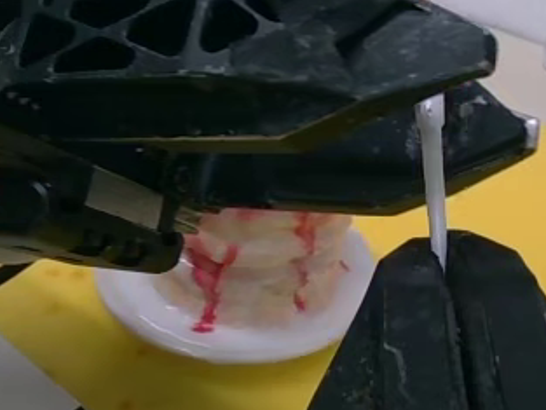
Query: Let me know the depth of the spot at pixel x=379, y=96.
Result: 82 millimeters
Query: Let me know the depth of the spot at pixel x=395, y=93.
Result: 81 millimeters
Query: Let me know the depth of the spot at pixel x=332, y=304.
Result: 283 millimeters
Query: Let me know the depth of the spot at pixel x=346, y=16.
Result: 87 millimeters
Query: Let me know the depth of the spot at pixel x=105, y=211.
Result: 140 millimeters
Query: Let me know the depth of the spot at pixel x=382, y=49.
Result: 84 millimeters
